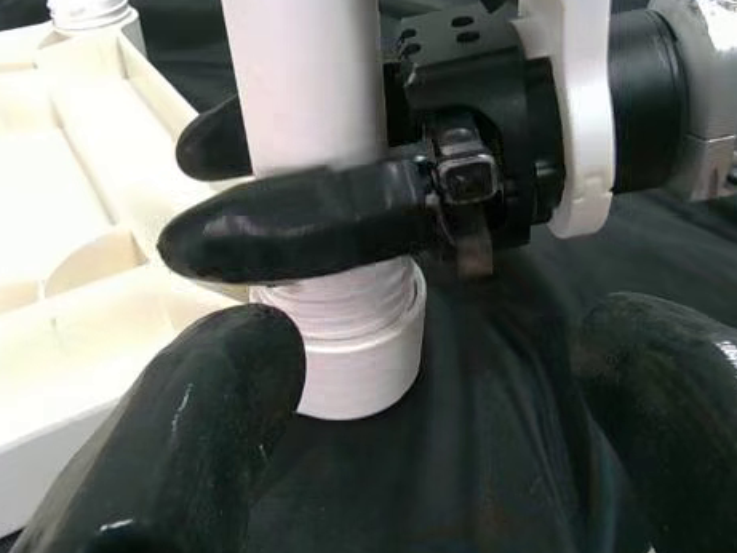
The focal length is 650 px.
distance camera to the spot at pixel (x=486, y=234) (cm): 16.0
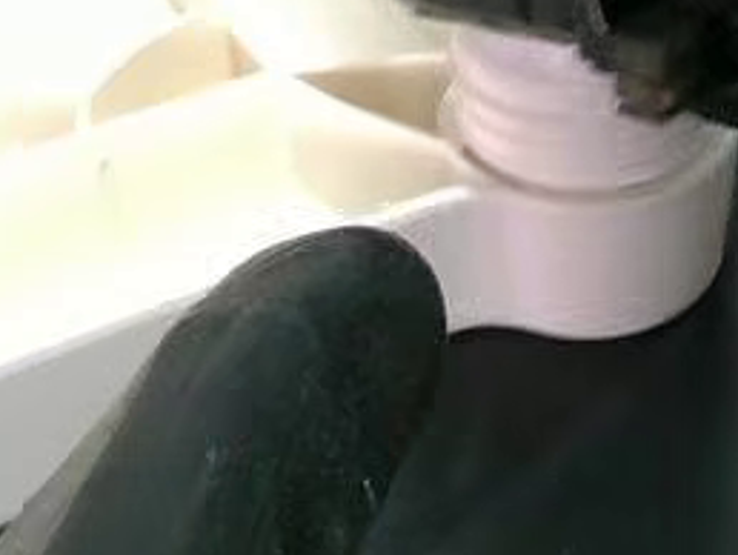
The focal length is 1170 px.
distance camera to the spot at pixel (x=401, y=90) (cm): 23.4
